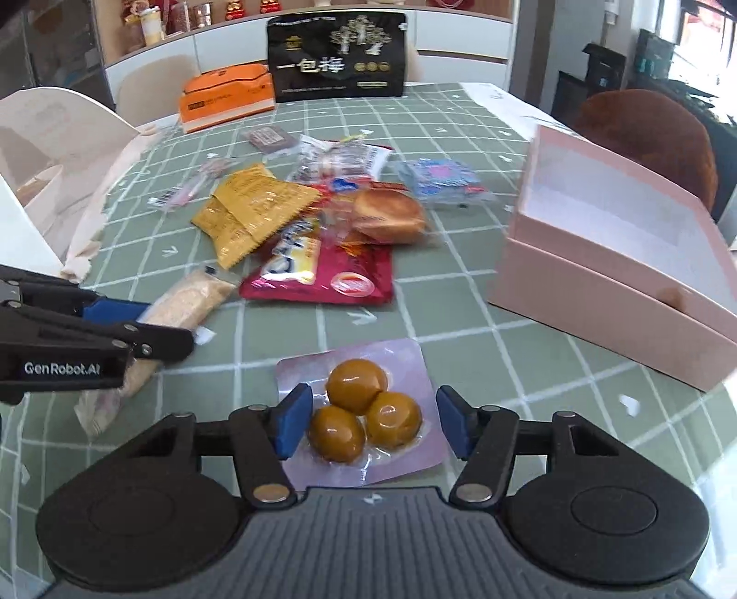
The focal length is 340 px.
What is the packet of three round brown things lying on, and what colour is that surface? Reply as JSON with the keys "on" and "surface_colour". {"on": "table", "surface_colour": "green with white grid lines"}
The surface at (527, 368) is less than 10in from camera, true? Reply YES or NO. YES
What's the z-distance of the open pink box @ (612, 294) from the camera? Around 6.2in
Measured from the camera, is the surface at (354, 151) farther than the surface at (508, 331)? Reply YES or NO. YES
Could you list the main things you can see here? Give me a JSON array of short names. ["black gripper with blue fingertips", "second gripper marked GenRobot.AI", "clear packet of three round brown items", "pale tube-shaped packet", "yellow packets", "dark red packet", "wrapped bun", "blue packet", "orange package", "black package", "pink box", "table with grid-patterned cover", "chairs", "white cabinets"]
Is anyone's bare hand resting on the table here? No, no hand is visible.
